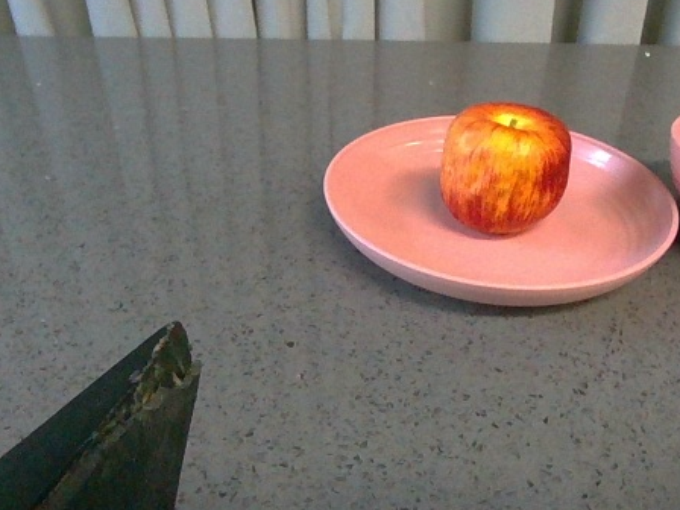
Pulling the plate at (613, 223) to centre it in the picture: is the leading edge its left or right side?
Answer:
Left
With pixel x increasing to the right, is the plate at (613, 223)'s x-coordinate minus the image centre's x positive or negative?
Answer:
Positive
